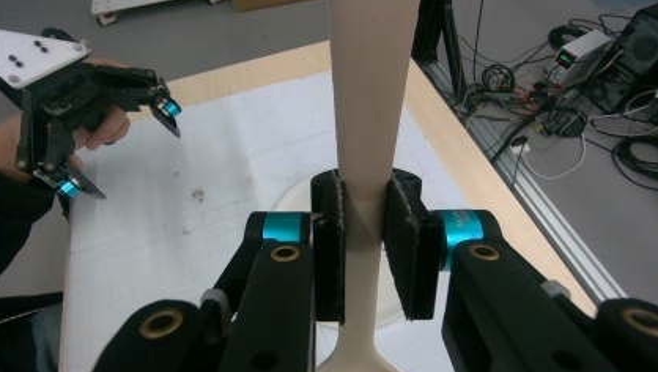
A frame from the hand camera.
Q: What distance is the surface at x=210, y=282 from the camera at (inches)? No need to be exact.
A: Roughly 16 in
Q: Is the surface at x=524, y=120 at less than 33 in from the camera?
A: No
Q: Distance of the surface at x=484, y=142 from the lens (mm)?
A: Roughly 1344 mm
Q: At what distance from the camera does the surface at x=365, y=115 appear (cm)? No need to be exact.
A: Roughly 8 cm
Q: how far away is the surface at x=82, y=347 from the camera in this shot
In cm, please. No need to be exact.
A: Roughly 37 cm
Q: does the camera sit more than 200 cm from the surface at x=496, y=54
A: No
